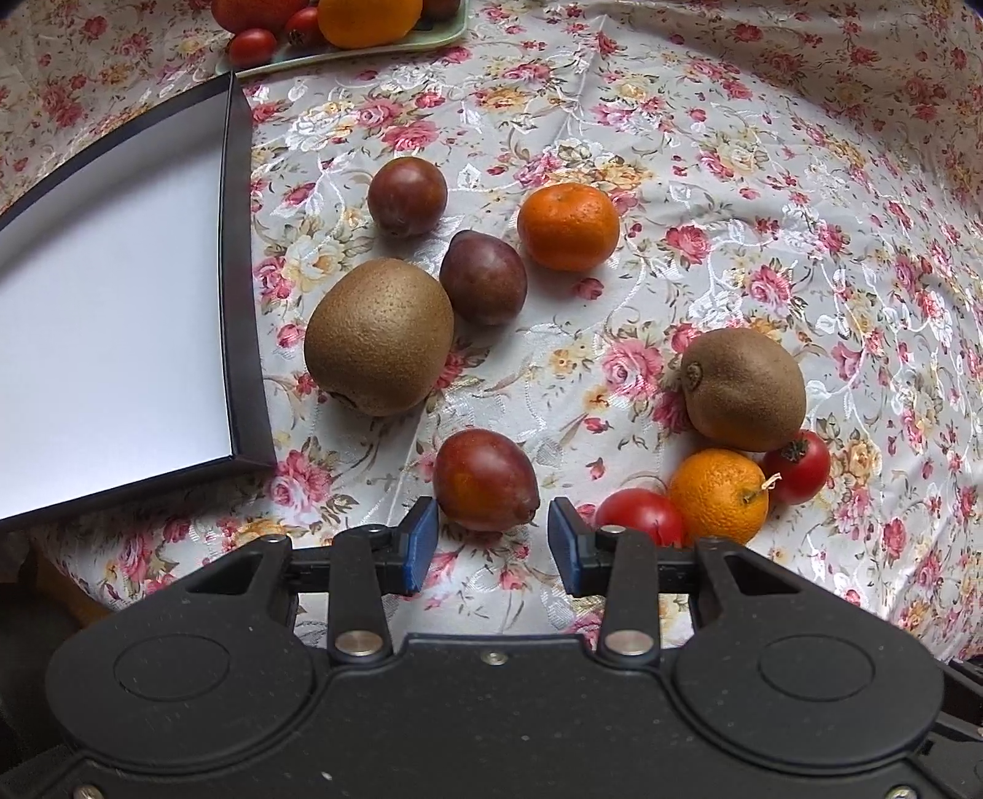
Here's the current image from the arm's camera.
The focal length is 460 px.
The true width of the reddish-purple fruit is 3.5 cm.
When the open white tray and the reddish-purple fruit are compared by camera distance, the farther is the open white tray.
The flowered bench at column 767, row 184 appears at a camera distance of 22.3 cm.
